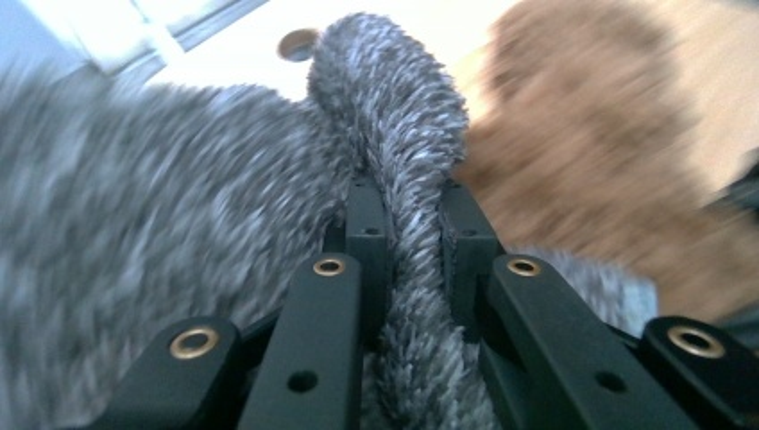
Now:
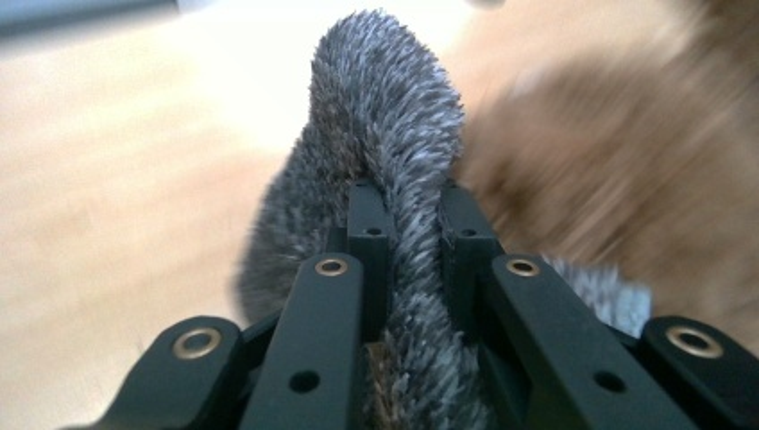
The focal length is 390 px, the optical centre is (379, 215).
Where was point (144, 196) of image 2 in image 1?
out of view
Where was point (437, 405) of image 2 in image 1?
moved
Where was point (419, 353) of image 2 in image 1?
moved
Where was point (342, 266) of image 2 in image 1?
on the gripper
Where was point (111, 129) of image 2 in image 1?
out of view
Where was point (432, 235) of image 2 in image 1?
moved
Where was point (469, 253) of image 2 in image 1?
on the gripper
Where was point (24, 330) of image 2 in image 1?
out of view
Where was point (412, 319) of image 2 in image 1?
moved
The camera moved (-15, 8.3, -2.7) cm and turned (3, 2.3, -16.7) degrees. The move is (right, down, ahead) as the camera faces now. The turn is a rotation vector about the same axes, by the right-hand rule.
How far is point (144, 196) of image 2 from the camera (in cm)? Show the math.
In image 1: out of view, so can't triangulate
Estimated depth: about 22.9 cm
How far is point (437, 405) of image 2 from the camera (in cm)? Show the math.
In image 1: it moved, so can't triangulate
Estimated depth: about 7.8 cm
